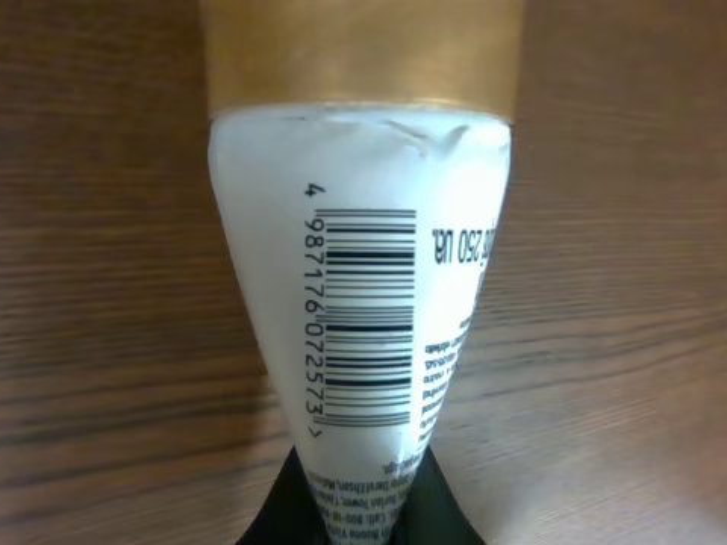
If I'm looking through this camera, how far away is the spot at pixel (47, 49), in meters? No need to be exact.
0.10 meters
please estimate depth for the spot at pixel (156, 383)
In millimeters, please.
126 millimeters
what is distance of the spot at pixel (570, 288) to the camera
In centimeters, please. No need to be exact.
19 centimeters
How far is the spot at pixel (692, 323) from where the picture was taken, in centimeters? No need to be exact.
24 centimeters
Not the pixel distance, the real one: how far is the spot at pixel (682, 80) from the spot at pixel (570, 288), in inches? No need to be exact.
4 inches
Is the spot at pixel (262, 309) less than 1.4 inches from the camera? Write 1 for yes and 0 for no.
0
